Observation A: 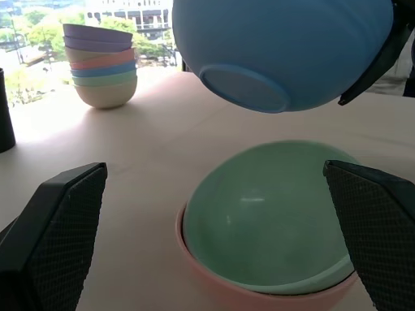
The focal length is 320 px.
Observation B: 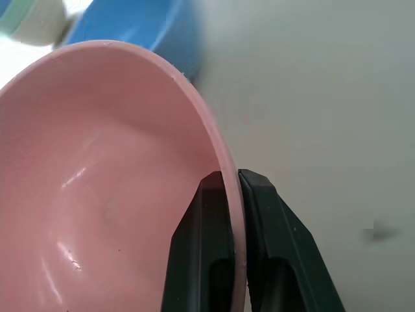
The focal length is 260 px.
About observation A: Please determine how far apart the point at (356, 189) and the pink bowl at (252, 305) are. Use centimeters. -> 11.7 cm
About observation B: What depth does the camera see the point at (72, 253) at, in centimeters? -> 14.1 cm
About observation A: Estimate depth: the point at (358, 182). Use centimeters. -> 8.7 cm
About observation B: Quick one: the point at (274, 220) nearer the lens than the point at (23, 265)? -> Yes
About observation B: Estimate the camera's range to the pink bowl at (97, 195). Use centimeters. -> 14.1 cm
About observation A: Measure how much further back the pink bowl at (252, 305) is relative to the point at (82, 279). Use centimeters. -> 9.9 cm
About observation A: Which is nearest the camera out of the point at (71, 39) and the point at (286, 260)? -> The point at (286, 260)
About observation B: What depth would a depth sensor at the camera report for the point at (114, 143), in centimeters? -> 13.5 cm
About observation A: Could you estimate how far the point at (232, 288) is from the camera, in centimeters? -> 18.0 cm
